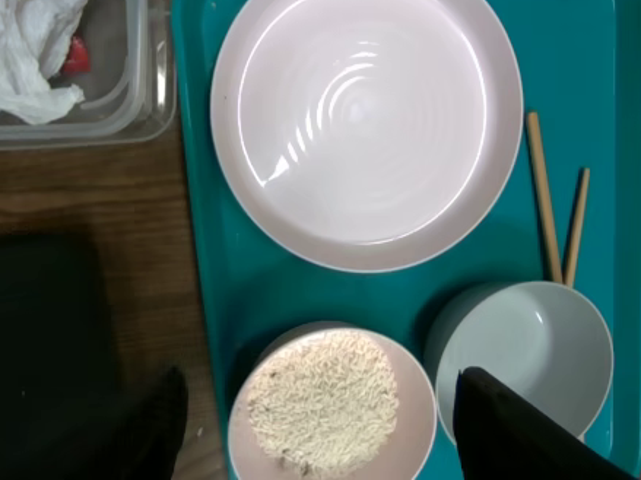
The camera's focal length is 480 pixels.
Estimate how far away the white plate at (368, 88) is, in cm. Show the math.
Physical span ≈ 18.7 cm
Opposite edges: (212, 113), (521, 113)
Span in pixels = 521 - 212 = 309 px
Distance = focal length · physical span / span in pixels = 480 · 18.7 / 309 = 29.0 cm
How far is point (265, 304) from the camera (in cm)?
29.6
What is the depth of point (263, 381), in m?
0.289
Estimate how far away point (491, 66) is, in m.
0.292
